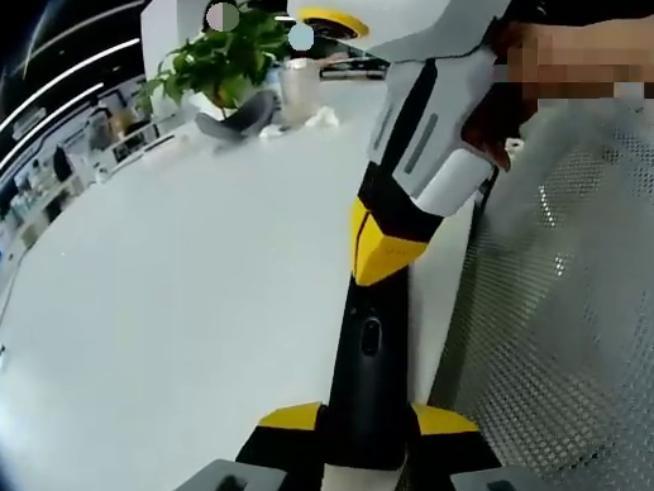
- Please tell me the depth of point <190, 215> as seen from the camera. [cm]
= 29.9
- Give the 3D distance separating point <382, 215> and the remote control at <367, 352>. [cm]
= 6.9
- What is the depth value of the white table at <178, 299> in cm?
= 19.7
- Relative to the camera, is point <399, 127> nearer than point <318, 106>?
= Yes
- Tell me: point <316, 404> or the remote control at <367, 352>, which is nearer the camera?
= point <316, 404>
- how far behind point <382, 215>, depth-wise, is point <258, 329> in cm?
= 4.6
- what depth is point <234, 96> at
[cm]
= 49.3
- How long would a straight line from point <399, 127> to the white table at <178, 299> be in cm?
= 20.3
